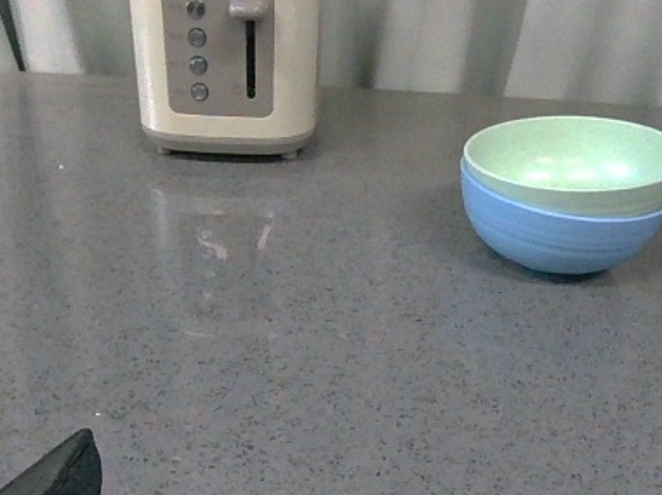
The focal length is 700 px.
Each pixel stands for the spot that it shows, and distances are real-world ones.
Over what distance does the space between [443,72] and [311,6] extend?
12.11 inches

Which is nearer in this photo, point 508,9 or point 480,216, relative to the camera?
point 480,216

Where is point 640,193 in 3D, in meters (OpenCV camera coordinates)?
(0.168, -0.029, 0.383)

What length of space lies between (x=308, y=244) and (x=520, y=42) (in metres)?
0.447

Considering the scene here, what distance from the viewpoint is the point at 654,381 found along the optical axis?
1.158 feet

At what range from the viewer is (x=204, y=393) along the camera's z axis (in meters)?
0.329

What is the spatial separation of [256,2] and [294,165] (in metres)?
0.142

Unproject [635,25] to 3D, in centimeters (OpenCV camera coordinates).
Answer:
(33.5, -24.4, 79.2)

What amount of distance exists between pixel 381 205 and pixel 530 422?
253 millimetres

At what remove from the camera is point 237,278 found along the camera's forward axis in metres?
0.429

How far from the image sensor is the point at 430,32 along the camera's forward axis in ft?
2.602

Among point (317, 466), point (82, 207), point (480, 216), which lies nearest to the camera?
point (317, 466)

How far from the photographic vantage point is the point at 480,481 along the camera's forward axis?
0.933 feet

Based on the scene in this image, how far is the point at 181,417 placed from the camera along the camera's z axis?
31.2 centimetres

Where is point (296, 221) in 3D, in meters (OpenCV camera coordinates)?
(-0.025, -0.018, 0.507)

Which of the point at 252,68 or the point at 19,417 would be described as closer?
the point at 19,417

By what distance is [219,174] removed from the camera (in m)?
0.582

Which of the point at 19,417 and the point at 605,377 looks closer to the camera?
the point at 19,417

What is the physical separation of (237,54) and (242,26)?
0.021 m

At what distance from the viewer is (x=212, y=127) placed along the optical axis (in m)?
0.571

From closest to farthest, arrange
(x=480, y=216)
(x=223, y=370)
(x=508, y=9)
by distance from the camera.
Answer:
(x=223, y=370) < (x=480, y=216) < (x=508, y=9)

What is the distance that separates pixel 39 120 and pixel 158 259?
334mm

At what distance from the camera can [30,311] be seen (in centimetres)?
38.7
